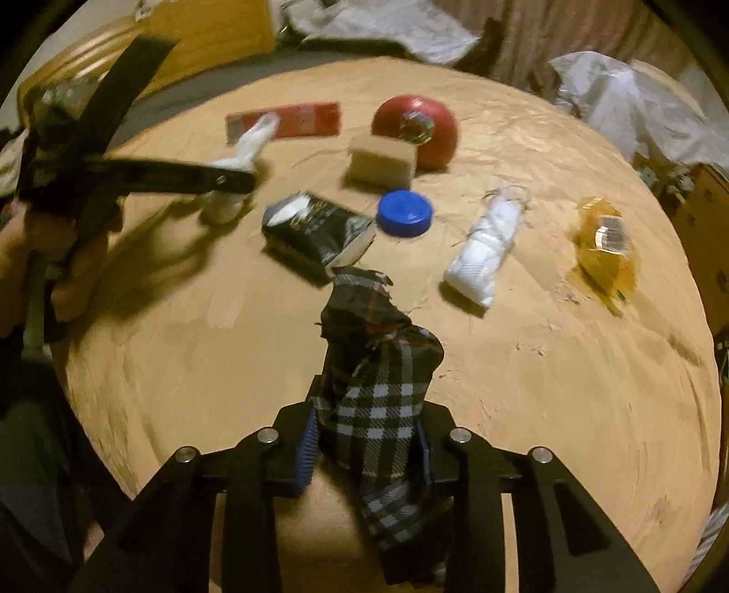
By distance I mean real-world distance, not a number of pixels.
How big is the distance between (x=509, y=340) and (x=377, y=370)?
9.1cm

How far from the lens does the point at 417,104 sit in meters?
0.184

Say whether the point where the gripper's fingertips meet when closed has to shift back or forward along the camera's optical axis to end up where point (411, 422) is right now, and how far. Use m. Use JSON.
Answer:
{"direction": "back", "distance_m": 0.040}

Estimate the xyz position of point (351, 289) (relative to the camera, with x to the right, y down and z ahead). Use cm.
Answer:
(-0.4, -0.7, 9.6)

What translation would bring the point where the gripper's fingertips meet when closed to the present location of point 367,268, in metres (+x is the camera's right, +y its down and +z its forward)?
(0.001, -0.061, 0.034)

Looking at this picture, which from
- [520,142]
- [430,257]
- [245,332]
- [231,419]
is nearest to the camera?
[231,419]

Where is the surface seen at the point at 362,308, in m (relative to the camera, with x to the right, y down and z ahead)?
(-0.001, 0.000, 0.091)

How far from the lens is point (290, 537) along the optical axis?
3.32 inches

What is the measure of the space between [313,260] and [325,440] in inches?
3.70

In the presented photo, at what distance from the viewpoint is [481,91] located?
1.905 feet

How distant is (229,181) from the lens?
156mm

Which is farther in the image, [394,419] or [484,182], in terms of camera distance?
[484,182]

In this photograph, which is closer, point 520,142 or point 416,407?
point 416,407

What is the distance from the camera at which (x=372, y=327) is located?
89 mm

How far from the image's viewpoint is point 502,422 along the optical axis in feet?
0.376

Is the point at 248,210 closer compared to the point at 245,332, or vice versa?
the point at 245,332

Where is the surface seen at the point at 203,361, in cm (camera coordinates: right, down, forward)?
(-8.3, 2.7, 12.7)

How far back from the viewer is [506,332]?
14.2 centimetres

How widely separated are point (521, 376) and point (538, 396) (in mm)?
15

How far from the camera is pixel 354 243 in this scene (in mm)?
158

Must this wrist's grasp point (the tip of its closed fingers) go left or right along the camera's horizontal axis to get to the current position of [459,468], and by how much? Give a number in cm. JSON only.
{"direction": "right", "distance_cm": 2.6}

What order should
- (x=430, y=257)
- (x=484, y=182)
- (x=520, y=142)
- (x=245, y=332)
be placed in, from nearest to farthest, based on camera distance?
(x=245, y=332) < (x=430, y=257) < (x=484, y=182) < (x=520, y=142)

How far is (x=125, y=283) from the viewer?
153 mm

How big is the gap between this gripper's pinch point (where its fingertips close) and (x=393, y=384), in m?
0.043

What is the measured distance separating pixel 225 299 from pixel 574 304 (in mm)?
228

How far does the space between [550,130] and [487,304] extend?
0.620m

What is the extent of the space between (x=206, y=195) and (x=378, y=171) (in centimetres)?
12.6
